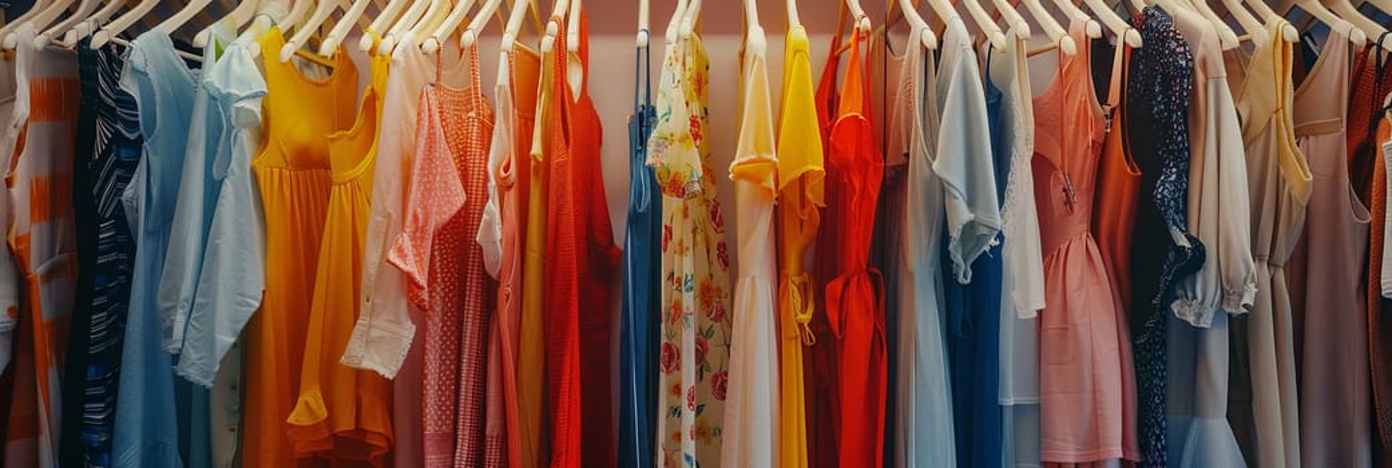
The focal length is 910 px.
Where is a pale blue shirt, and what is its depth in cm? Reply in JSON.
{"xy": [217, 218], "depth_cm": 160.2}
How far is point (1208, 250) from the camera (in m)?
1.58
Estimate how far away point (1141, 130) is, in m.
1.68
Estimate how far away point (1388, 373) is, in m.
1.63
